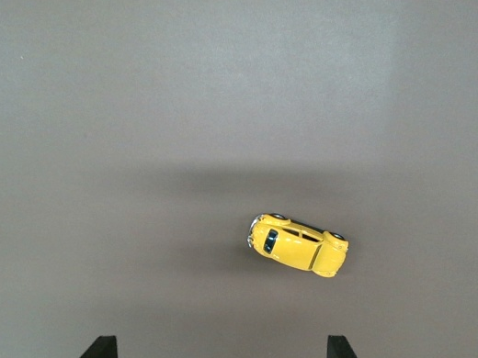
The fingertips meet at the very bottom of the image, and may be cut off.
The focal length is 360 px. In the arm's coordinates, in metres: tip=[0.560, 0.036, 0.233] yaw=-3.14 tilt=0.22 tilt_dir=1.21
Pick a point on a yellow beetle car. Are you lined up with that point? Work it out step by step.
Yellow beetle car: at (299, 245)
Where the gripper would land: (252, 202)
Offset right in the image: about 0.049 m
Offset up in the image: about -0.036 m
Image right, in the arm's axes = (cos(yaw), sin(yaw)) = (cos(-3.14), sin(-3.14)) = (-1.000, -0.002)
Image up, in the arm's axes = (-sin(yaw), cos(yaw)) = (0.002, -1.000)
Move = offset right * image right + offset up * image up = 0.049 * (-1.000, -0.002) + (-0.036) * (0.002, -1.000) = (-0.049, 0.036) m
Target = tip + move = (0.560, 0.036) + (-0.049, 0.036) = (0.511, 0.072) m
Length of the move = sqrt((-0.049)^2 + 0.036^2) = 0.061 m
Lined up (within 0.02 m)? 0.061 >= 0.02, so no
